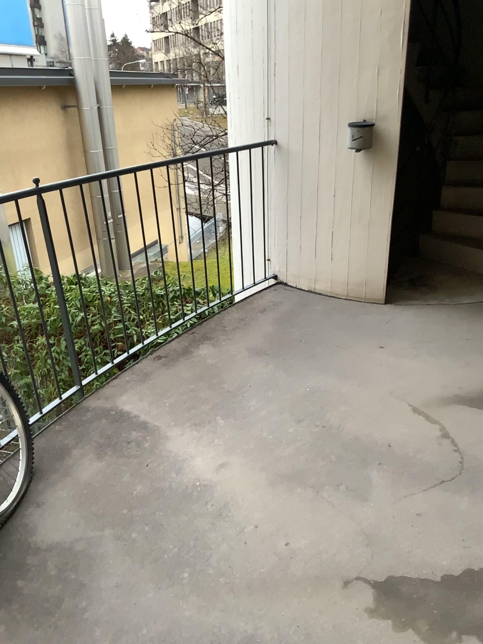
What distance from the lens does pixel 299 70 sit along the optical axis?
3.36 m

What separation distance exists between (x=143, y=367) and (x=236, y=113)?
2.13m

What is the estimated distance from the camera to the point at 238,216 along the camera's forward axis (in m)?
4.19

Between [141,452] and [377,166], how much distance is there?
88.5 inches

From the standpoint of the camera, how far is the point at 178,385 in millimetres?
2686

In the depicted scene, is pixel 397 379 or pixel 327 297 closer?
pixel 397 379

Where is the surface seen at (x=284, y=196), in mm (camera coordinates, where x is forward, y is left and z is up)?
(3756, -308, 835)

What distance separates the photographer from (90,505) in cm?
192

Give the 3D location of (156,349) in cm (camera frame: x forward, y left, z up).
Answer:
(303, 48, -20)

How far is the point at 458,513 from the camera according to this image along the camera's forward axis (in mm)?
1840

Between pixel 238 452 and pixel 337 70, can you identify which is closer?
pixel 238 452

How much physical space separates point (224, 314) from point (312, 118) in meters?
1.38

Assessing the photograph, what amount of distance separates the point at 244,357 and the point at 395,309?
3.91 ft

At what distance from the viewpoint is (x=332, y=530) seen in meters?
1.78

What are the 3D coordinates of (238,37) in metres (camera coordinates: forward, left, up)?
(3.74, 0.01, 1.94)

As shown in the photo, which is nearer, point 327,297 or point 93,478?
point 93,478

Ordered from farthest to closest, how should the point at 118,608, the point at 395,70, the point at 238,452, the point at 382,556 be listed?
the point at 395,70
the point at 238,452
the point at 382,556
the point at 118,608

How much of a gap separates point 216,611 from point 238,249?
9.98 feet

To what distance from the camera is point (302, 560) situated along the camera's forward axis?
1.67 meters

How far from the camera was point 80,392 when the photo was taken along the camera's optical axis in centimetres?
258

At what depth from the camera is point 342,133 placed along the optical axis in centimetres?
335

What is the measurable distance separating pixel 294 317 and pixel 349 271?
54cm

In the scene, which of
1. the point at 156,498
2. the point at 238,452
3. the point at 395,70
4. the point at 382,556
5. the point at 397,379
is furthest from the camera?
the point at 395,70
